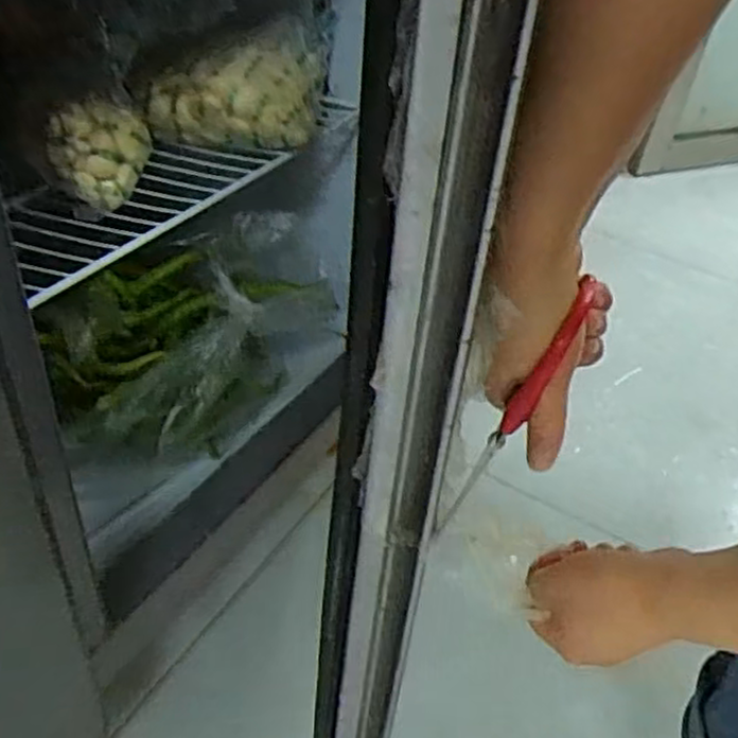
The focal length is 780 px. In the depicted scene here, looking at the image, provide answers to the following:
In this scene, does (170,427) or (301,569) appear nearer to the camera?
(170,427)

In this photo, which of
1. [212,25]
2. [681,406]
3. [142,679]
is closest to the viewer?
[212,25]

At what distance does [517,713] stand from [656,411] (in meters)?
0.609

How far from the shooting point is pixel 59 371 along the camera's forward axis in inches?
30.26

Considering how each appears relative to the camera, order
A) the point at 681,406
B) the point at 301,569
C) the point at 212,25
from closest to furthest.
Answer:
1. the point at 212,25
2. the point at 301,569
3. the point at 681,406

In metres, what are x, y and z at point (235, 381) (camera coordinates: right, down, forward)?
(-0.145, 0.013, 0.847)

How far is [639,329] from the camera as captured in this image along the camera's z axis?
1440 millimetres

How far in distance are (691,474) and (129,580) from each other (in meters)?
0.824

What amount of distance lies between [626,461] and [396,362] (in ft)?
3.114

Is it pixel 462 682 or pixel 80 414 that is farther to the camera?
pixel 462 682

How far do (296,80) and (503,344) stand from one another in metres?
0.471

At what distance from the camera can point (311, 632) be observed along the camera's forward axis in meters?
0.906

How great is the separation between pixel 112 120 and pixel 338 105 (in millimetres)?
274

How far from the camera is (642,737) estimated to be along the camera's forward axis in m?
0.832

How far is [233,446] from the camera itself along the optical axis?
89.6 cm

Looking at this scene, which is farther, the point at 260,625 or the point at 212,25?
the point at 260,625

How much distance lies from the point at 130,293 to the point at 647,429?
82.7cm

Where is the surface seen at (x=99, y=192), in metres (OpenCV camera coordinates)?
(-0.227, -0.149, 0.656)

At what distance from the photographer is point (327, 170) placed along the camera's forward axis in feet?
2.995

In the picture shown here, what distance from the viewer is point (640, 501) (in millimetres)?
1132

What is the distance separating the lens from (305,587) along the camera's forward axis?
95.2 centimetres

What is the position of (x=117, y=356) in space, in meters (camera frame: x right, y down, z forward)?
(-0.260, -0.013, 0.805)

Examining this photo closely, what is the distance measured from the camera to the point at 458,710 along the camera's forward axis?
0.846 m
